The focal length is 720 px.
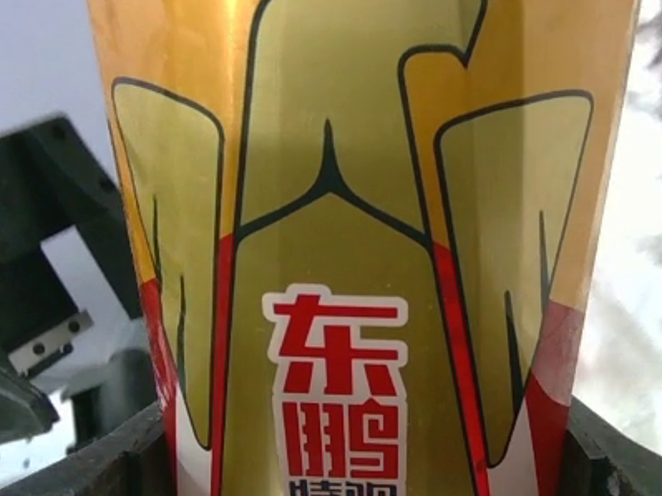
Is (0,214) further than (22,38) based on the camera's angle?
No

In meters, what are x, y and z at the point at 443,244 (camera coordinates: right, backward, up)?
(0.013, -0.079, 0.000)

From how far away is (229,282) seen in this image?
0.279ft

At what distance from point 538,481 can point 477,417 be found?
18 mm

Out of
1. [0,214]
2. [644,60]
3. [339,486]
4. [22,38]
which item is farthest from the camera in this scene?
[22,38]

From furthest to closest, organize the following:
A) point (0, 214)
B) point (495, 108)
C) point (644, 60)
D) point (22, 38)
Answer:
point (22, 38), point (644, 60), point (0, 214), point (495, 108)

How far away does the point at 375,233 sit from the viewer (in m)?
0.079

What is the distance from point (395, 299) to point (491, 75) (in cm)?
2.7

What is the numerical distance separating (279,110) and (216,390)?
0.124 ft

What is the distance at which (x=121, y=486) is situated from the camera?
0.322 feet

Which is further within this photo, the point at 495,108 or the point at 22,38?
the point at 22,38

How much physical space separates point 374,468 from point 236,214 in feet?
0.127

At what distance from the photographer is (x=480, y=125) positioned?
0.074 m

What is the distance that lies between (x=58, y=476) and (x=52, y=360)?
0.246m

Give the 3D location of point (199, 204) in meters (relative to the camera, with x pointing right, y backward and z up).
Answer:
(-0.014, -0.082, 0.005)

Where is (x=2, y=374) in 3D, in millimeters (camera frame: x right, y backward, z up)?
(-107, -244, -42)

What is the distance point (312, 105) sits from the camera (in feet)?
0.243

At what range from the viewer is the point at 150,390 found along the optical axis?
0.532 m

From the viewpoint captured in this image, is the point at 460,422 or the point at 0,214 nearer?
the point at 460,422

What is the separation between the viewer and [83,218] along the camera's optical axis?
0.335 meters

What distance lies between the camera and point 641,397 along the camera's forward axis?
0.343 metres

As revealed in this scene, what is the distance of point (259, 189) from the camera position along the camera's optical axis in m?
0.079

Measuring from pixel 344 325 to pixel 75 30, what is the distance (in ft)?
2.086
